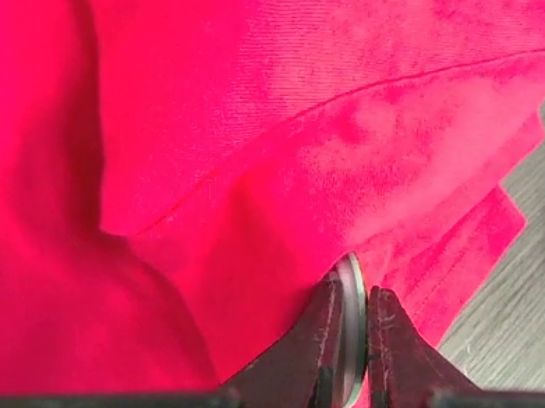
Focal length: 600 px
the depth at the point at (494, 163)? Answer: Roughly 0.20 m from the viewpoint.
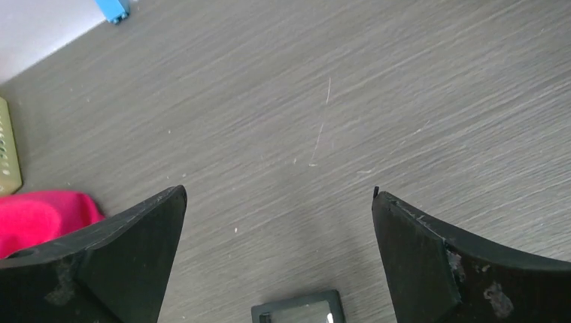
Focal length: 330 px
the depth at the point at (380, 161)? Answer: Roughly 0.29 m from the viewpoint.
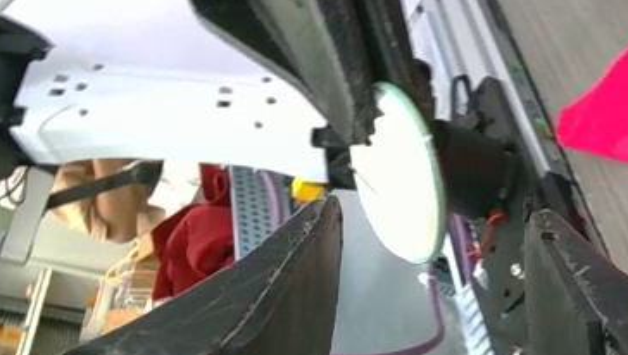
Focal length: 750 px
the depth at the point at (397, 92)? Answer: Roughly 0.16 m from the viewpoint.
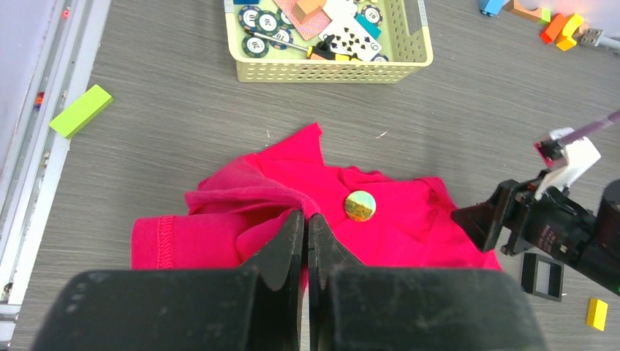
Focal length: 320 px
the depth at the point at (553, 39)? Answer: Roughly 0.66 m from the viewpoint.
